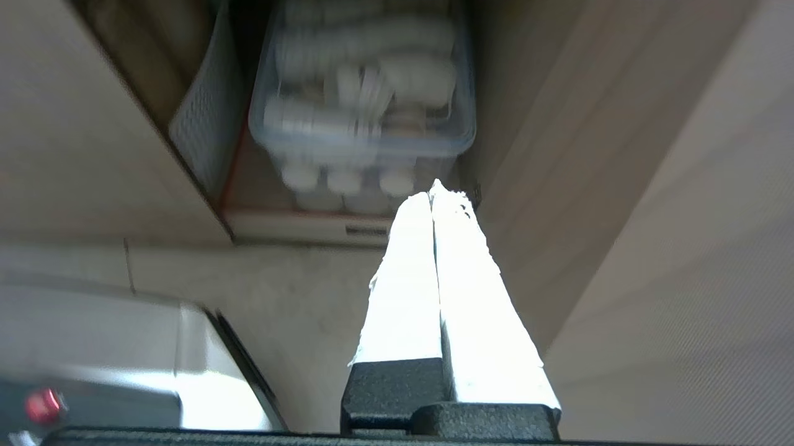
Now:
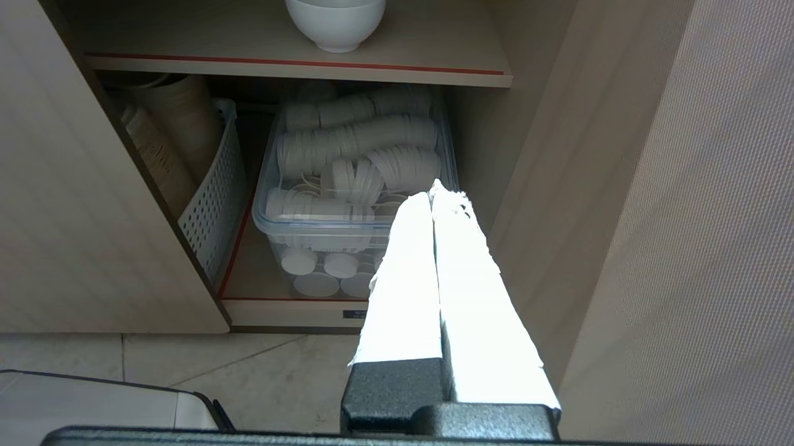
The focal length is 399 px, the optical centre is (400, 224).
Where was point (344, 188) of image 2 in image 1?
[349, 98]
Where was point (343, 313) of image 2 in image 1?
[346, 228]
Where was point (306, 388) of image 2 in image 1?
[309, 299]
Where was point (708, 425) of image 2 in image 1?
[725, 395]
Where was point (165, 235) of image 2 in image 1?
[154, 146]
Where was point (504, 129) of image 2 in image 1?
[535, 39]
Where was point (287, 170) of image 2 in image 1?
[286, 73]
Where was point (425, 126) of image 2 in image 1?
[442, 28]
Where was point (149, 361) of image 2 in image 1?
[154, 267]
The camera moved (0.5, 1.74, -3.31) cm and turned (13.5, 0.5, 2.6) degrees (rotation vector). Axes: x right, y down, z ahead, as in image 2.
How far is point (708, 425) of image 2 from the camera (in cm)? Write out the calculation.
In image 1: (725, 395)
Lens distortion: small
Corrected for the turn = (725, 395) rotated by (-13.5, -0.5, -2.6) degrees = (775, 501)
Parallax in y = 501 - 425 = 76 px
Pixels from centre = 501 - 224 = 277 px
Depth = (focal length * move down - pixels from centre * move ahead) / parallax = (399 * 1.74 - 277 * (-3.31)) / 76 = (694.26 - (-916.87)) / 76 = 1611.13 / 76 = 21.2 cm
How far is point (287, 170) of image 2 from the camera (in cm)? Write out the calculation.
In image 1: (286, 73)
Lens distortion: small
Corrected for the turn = (286, 73) rotated by (-13.5, -0.5, -2.6) degrees = (284, 178)
Parallax in y = 178 - 170 = 8 px, too small to triangulate
Depth by eye ≈ 65.7 cm
